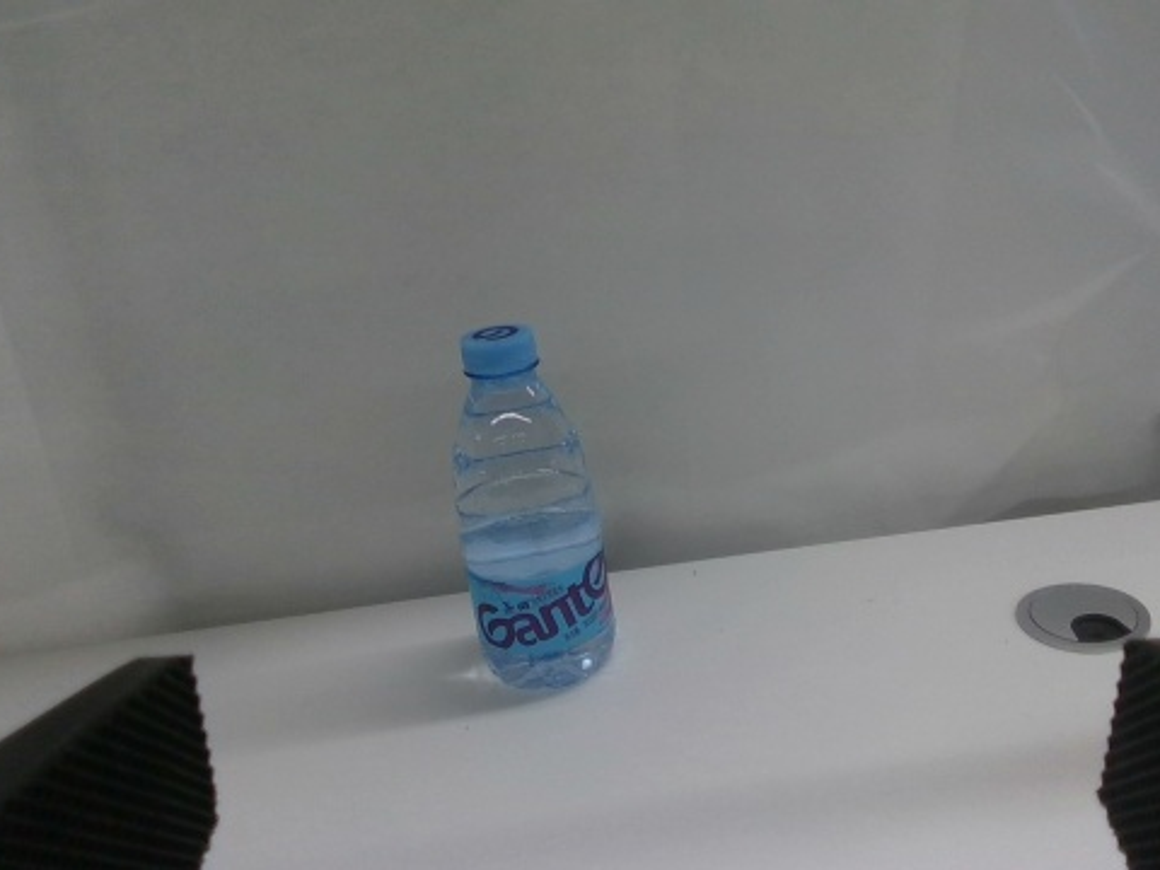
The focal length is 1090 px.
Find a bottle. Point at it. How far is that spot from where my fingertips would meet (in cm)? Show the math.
Where the fingertips would meet: pixel (674, 736), depth ~ 11.9 cm
Bottle: pixel (530, 518), depth ~ 48.2 cm
Ahead = object depth - fingertip depth = 48.2 - 11.9 = 36.3 cm
Right of the fingertips ~ -4.1 cm
Down from the fingertips ~ 0.2 cm
Distance = sqrt(ahead**2 + right**2 + down**2) = sqrt(36.3**2 + (-4.1)**2 + 0.2**2) = 36.5 cm
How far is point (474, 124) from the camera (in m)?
0.545
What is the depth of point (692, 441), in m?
0.615
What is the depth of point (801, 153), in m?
0.559
